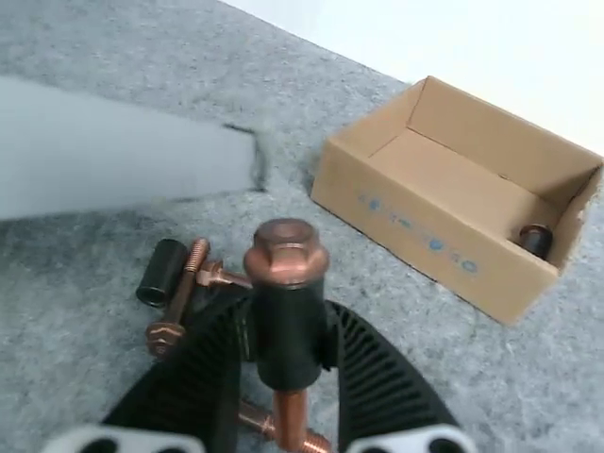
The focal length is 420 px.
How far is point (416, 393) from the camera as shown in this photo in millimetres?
86

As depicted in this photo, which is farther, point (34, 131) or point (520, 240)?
point (520, 240)

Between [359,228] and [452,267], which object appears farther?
[359,228]

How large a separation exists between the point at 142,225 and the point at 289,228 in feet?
0.596

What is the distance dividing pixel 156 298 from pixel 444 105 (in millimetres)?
272

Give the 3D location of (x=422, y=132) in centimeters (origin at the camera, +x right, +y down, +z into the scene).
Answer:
(9.8, -8.4, 37.9)

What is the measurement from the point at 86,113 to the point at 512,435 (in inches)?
8.74

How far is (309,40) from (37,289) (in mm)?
399

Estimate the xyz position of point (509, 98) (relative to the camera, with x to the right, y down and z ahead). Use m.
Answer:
(0.191, -0.125, 0.415)

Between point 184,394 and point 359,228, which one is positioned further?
point 359,228

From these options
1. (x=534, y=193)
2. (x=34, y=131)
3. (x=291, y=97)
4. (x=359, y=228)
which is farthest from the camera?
(x=291, y=97)

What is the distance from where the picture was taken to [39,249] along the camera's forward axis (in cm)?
23.4

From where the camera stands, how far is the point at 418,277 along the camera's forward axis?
266 millimetres

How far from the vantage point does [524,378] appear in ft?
0.746

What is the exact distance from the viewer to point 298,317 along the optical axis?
10.5cm

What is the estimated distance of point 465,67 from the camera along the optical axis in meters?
0.422

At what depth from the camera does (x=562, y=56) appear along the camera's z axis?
1.222 ft

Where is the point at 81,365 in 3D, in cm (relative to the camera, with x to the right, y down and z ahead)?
(-10.5, 6.3, 19.5)

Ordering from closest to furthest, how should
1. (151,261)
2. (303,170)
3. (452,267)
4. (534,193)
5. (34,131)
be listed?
1. (34,131)
2. (151,261)
3. (452,267)
4. (303,170)
5. (534,193)

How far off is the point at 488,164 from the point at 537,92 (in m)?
0.104

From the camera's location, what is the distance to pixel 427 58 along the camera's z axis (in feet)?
1.433

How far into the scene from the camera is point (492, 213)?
12.63 inches
